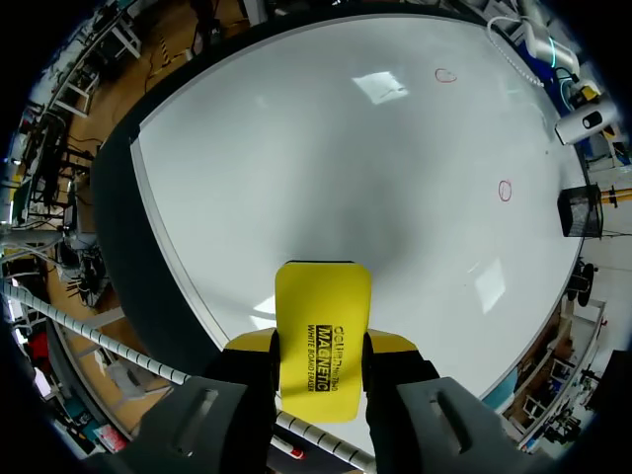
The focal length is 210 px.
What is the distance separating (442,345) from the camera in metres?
0.170

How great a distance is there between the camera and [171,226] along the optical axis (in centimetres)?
16.3

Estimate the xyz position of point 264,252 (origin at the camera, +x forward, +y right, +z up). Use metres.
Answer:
(0.165, -0.046, -0.009)

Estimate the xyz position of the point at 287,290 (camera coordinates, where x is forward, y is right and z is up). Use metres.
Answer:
(0.093, -0.015, -0.023)

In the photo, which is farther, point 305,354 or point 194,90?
point 194,90

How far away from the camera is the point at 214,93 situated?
0.162 meters

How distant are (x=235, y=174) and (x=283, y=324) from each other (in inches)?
5.28

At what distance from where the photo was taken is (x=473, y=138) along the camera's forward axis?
168mm

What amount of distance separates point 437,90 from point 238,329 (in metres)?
0.331

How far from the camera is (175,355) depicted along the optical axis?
16.7cm

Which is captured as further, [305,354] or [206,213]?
[206,213]

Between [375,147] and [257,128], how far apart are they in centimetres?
10.8

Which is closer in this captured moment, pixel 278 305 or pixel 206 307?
pixel 278 305

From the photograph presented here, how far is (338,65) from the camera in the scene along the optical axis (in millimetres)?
164

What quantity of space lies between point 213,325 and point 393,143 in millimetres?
236

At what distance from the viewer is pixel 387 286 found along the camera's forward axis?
16.8 centimetres

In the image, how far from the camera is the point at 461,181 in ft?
0.551

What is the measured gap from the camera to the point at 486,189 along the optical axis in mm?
169

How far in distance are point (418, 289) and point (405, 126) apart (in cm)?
15.3

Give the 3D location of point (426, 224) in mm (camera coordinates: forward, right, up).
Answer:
(168, 93, 15)
